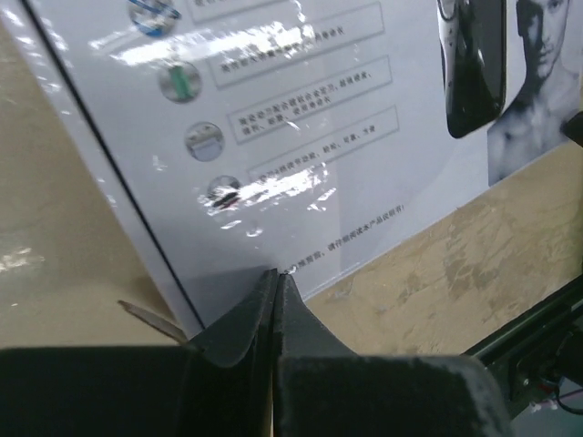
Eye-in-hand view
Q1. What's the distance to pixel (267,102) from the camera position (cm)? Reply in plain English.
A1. 12.9 centimetres from the camera.

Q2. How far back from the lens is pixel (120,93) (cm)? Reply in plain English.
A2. 10.6 centimetres, roughly.

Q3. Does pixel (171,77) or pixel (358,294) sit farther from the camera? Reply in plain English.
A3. Pixel (358,294) is farther.

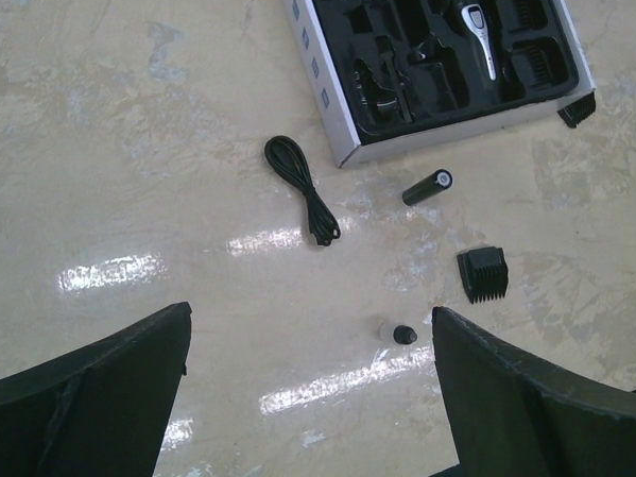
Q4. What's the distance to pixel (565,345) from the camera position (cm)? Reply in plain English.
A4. 43.0 centimetres from the camera.

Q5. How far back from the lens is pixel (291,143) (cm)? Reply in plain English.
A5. 38.1 centimetres, roughly.

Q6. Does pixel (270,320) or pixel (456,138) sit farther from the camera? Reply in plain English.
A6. Pixel (456,138) is farther.

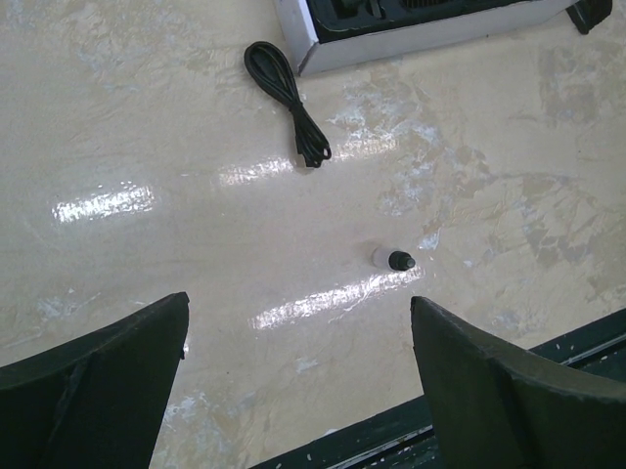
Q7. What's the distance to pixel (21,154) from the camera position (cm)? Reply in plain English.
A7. 27.3 centimetres from the camera.

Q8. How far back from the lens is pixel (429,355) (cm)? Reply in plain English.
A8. 12.2 centimetres, roughly.

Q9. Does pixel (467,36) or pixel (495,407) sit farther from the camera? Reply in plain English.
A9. Pixel (467,36) is farther.

